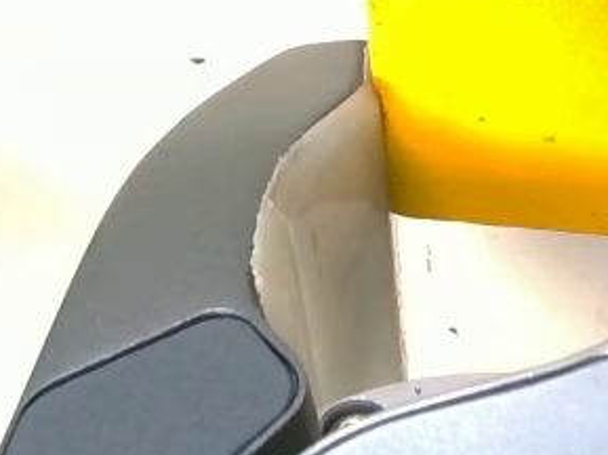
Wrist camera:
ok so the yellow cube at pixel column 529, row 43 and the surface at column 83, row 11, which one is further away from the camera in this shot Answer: surface at column 83, row 11
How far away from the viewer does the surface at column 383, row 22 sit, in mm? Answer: 101
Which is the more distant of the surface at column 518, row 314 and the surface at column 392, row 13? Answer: surface at column 518, row 314
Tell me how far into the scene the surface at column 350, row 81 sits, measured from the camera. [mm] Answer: 104
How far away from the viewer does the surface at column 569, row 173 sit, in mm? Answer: 104
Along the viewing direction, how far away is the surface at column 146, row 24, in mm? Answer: 240
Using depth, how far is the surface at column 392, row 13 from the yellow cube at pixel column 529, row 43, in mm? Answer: 17
